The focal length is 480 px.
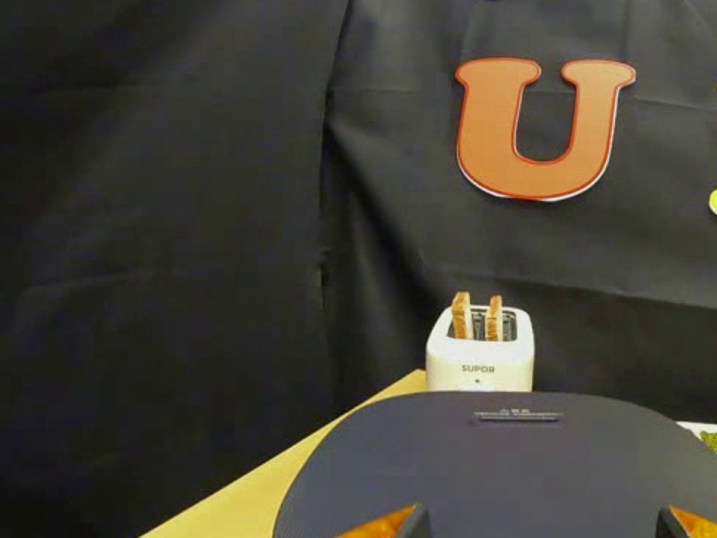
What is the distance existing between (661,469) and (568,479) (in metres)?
0.047

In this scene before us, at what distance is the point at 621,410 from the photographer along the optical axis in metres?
0.235

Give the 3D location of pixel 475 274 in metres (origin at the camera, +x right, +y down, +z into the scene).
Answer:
(0.193, 0.009, 0.765)

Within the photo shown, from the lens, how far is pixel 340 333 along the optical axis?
0.945 meters

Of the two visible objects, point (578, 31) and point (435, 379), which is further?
point (578, 31)

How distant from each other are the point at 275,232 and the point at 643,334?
2.168 ft

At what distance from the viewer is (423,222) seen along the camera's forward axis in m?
0.810

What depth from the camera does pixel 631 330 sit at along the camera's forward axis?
625mm

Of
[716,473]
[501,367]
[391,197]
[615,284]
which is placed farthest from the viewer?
[391,197]

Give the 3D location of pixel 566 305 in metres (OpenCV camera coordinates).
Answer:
(0.323, 0.062, 0.682)

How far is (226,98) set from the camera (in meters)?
0.756

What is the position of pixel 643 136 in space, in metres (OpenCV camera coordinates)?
(0.406, -0.247, 0.598)

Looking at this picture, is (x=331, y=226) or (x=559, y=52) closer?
(x=559, y=52)

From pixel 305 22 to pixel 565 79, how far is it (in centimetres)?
50.5

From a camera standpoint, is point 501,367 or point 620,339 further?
point 620,339

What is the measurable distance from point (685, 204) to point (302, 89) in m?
0.704

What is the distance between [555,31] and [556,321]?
56.9 cm

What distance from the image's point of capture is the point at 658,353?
0.603m

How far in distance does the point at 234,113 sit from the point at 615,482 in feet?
2.654

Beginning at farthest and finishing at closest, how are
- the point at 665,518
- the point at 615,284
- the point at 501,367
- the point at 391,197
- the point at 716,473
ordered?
the point at 391,197, the point at 615,284, the point at 501,367, the point at 716,473, the point at 665,518

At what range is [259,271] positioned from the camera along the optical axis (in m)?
0.850

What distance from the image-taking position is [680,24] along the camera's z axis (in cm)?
54.8

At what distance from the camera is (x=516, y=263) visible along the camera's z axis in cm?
72.4
